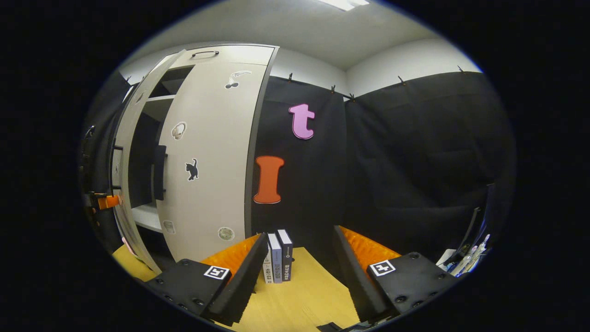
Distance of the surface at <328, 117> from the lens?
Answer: 994mm
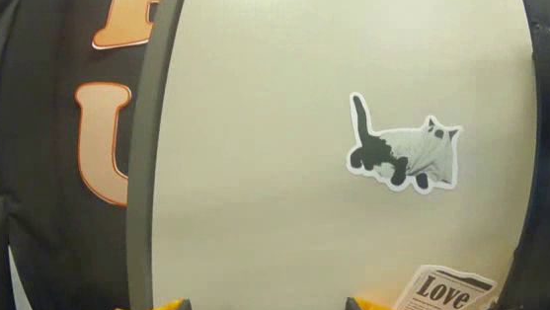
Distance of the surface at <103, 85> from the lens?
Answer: 655mm
